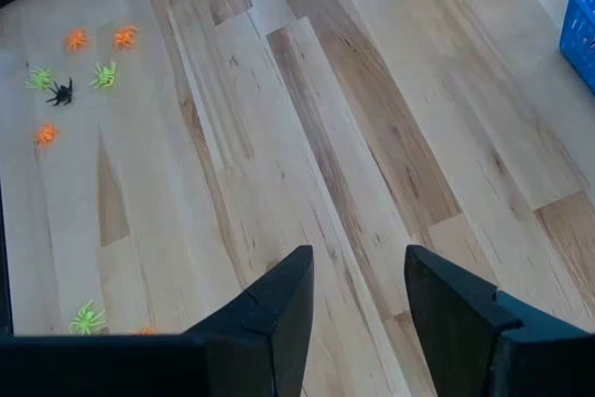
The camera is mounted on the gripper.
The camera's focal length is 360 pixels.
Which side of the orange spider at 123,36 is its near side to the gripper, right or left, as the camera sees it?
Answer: right
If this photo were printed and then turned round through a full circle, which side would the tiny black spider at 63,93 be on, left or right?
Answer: left
